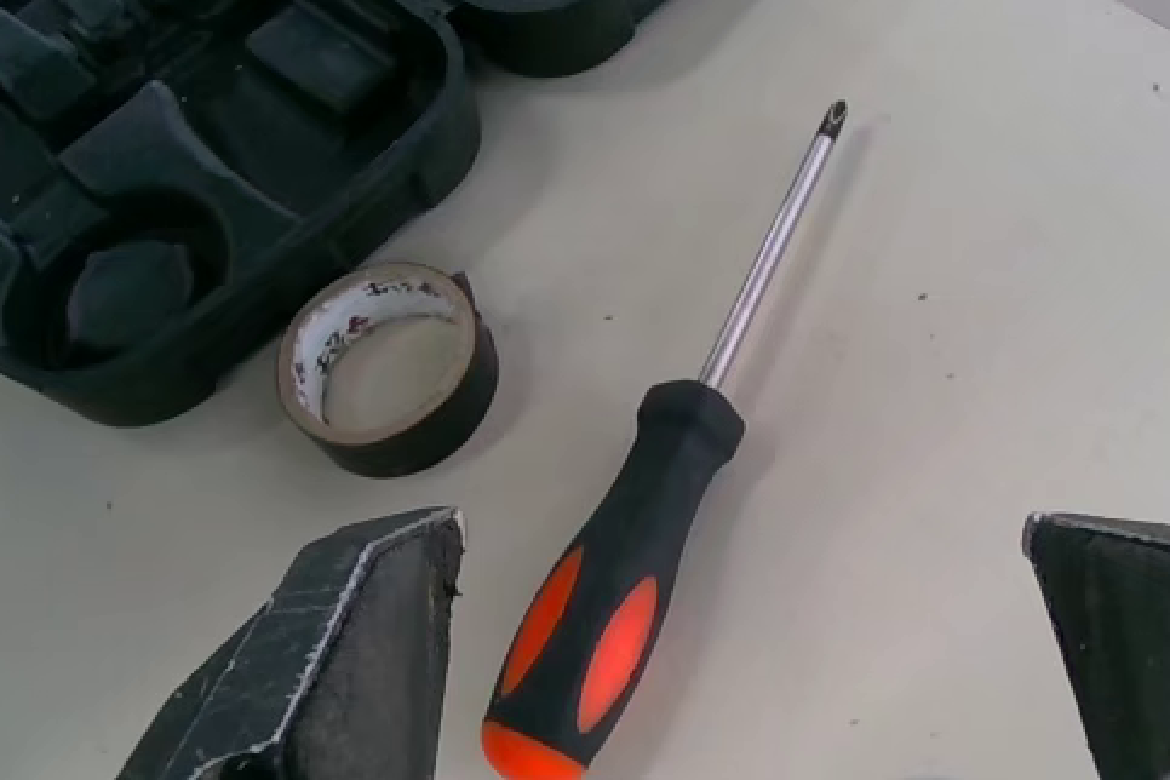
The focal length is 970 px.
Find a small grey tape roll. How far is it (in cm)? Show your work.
Pixel: (388, 371)
Endpoints: (290, 420), (483, 324)
Size in pixels = √((483 − 290)² + (420 − 324)²) = 216 px
True size ≈ 5.0 cm
Depth = focal length × true size ÷ size in pixels = 970 × 5.0 ÷ 216 = 22.5 cm
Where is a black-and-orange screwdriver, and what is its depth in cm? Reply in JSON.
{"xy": [652, 522], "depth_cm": 20.1}
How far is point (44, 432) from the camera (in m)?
0.248
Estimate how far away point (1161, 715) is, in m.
0.080
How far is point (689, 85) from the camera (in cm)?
27.2
